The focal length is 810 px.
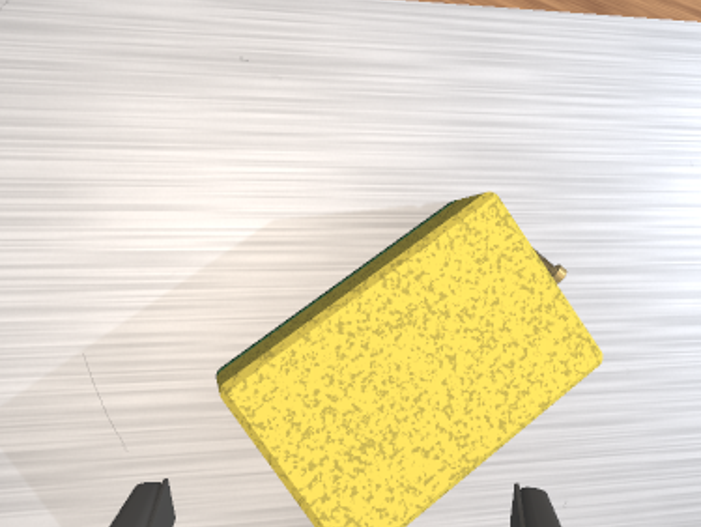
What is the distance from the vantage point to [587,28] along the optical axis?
0.251m

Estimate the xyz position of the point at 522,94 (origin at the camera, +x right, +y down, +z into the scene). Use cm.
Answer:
(5.3, -5.2, 24.7)

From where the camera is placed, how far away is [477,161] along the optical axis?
9.60 inches

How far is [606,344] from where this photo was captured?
251 millimetres

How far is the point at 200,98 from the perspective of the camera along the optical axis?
0.229 meters

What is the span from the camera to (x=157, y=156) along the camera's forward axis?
22.6 cm

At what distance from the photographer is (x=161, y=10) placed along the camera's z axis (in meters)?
0.227

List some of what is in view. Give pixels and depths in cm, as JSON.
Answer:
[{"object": "sponge", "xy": [408, 374], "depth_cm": 20.5}, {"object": "bolt", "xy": [556, 270], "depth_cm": 24.4}]

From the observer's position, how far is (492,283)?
20.9 cm

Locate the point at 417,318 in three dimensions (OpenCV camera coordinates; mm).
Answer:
(17, 14, 206)

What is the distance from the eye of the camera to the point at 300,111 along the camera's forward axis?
23.4cm
